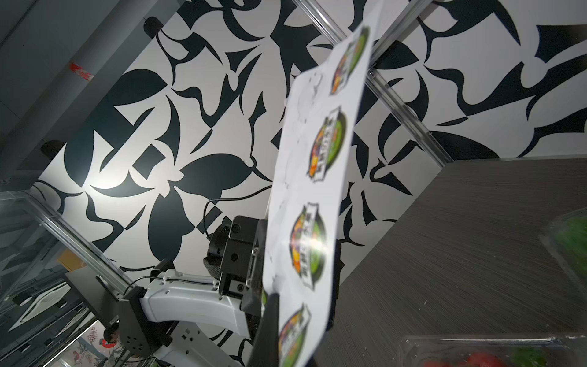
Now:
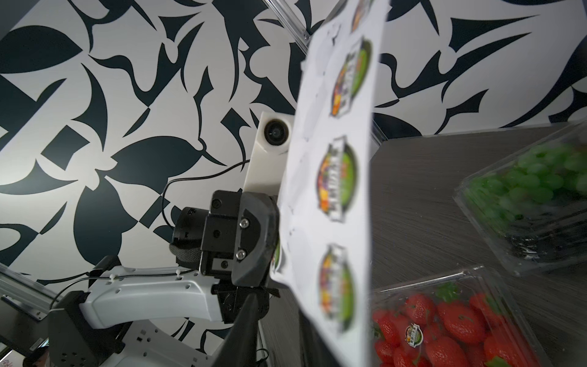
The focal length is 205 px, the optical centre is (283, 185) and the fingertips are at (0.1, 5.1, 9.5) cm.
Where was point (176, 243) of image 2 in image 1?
[209, 258]
